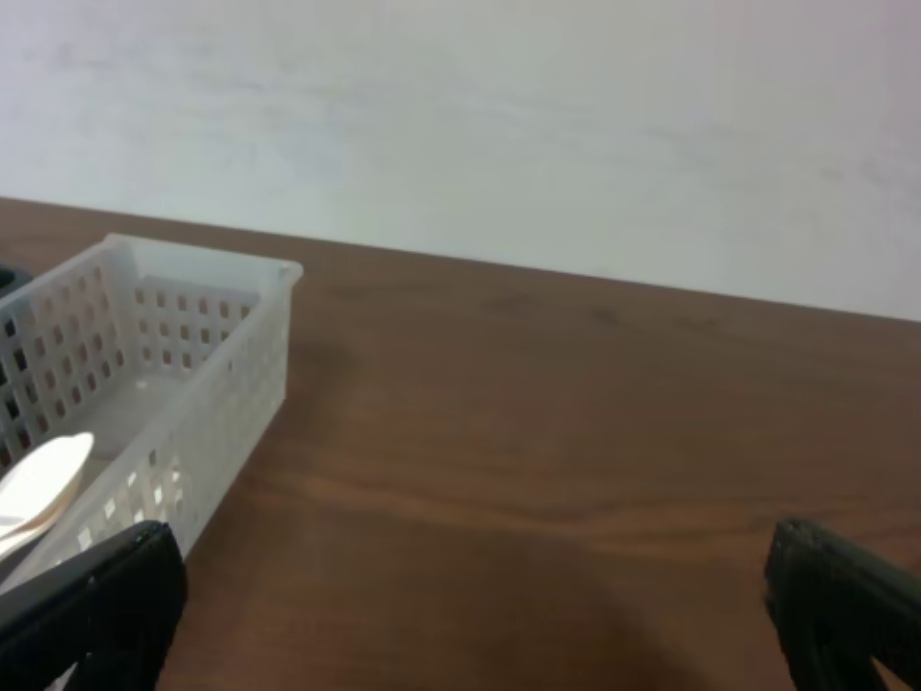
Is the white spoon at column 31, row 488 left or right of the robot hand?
Left

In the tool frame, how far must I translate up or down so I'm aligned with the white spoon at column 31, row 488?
Down 10.9 cm

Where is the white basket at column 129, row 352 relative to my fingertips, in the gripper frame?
Left 21.2 cm, down 9.7 cm and forward 28.1 cm

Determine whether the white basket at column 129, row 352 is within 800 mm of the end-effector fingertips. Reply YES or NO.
YES

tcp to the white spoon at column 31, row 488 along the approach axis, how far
15.9 cm

